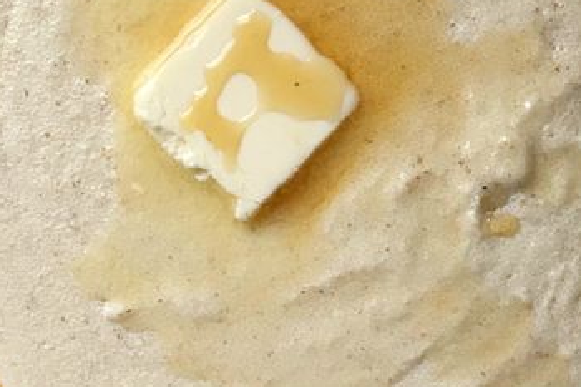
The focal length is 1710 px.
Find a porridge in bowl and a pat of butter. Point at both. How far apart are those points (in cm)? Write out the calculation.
Porridge in bowl: at (307, 110), depth ~ 34.9 cm
Pat of butter: at (243, 97), depth ~ 34.8 cm
Difference across the image ~ 1.3 cm
Depth difference = 34.9 - 34.8 = 0.1 cm
Distance = sqrt(difference across the image**2 + depth difference**2) = sqrt(1.3**2 + 0.1**2) = 1.3 cm
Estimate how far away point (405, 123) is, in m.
0.35
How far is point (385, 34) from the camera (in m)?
0.35
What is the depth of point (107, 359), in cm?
36.1
